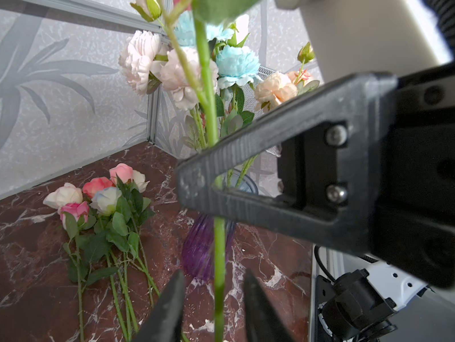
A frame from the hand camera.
The gripper's remaining advance to be level with the vase is 21.3 centimeters.
Along its own axes, the gripper should go toward the pale blue rose near (x=238, y=63) by 3.5 centimeters to the right and 9.2 centimeters up.
Seen from the gripper's frame, the fingertips reach the stem near (x=115, y=292) by moving 17.7 centimeters to the left, 25.4 centimeters down and 15.9 centimeters forward.
